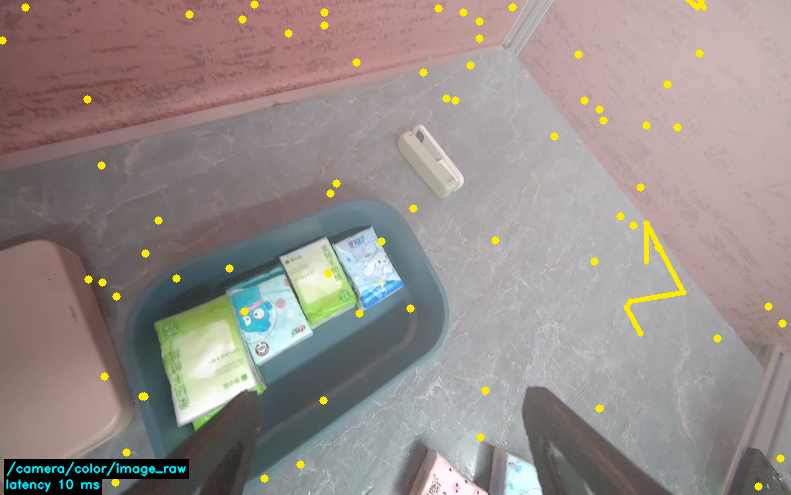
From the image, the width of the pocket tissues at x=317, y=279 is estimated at 51 millimetres.
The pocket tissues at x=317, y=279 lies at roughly 279 millimetres from the camera.
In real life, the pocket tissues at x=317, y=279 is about 75 millimetres long.
